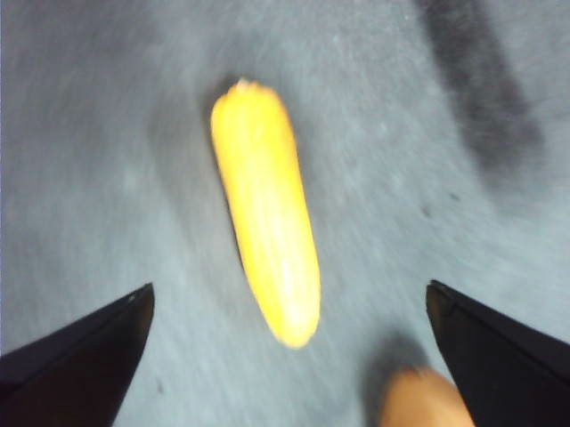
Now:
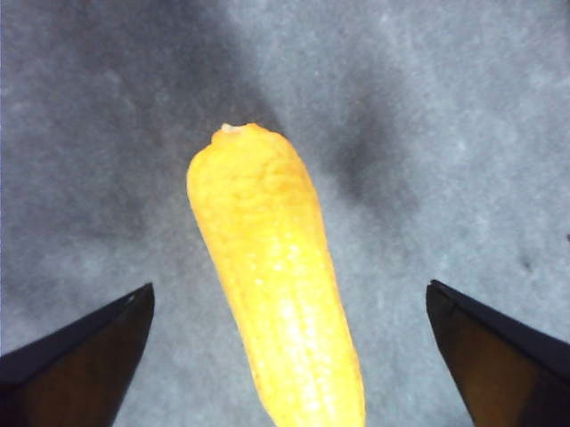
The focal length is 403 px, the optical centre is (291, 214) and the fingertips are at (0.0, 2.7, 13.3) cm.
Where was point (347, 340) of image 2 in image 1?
[312, 245]
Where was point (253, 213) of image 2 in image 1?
[257, 142]
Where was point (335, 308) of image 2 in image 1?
[305, 222]
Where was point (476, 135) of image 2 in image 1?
[392, 121]
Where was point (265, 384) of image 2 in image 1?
[253, 271]
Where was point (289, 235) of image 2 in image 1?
[278, 163]
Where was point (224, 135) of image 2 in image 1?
[239, 88]
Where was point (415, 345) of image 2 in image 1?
[352, 262]
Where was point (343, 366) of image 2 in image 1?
[308, 263]
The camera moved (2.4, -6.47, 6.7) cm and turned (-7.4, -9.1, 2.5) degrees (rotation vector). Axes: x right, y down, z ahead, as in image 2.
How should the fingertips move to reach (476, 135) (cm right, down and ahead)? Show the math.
In image 1: (392, 121)
Lens distortion: small
Corrected for the turn = (392, 121) rotated by (7.4, 9.1, -2.5) degrees = (464, 51)
Shift in y = 51 - 135 = -84 px
Pixels from centre = 51 - 214 = -163 px
Depth = (focal length * move down - pixels from centre * move ahead) / shift = (403 * (-6.47) - (-163) * 6.7) / (-84) = (-2607.41 - (-1092.1)) / (-84) = -1515.31 / (-84) = 18.0 cm
Right of the camera = (x - centre x) * depth / focal length = (476 - 291) * 18.0 / 403 = 8.3 cm
Down from the camera = (y - centre y) * depth / focal length = (135 - 214) * 18.0 / 403 = -3.5 cm
From the fingertips = (right, down, depth) - fingertips = (8.3, -3.5, 18.0) - (0.0, 2.7, 13.3) = (8.3, -6.2, 4.7) cm
Between the fingers? no
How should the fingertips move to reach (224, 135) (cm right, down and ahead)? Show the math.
In image 1: (239, 88)
Lens distortion: small
Corrected for the turn = (239, 88) rotated by (7.4, 9.1, -2.5) degrees = (296, 31)
Shift in y = 31 - 135 = -104 px
Pixels from centre = 31 - 214 = -183 px
Depth = (focal length * move down - pixels from centre * move ahead) / shift = (403 * (-6.47) - (-183) * 6.7) / (-104) = (-2607.41 - (-1226.1)) / (-104) = -1381.31 / (-104) = 13.3 cm
Right of the camera = (x - centre x) * depth / focal length = (224 - 291) * 13.3 / 403 = -2.2 cm
Down from the camera = (y - centre y) * depth / focal length = (135 - 214) * 13.3 / 403 = -2.6 cm
From the fingertips = (right, down, depth) - fingertips = (-2.2, -2.6, 13.3) - (0.0, 2.7, 13.3) = (-2.2, -5.3, 0.0) cm
Between the fingers? no
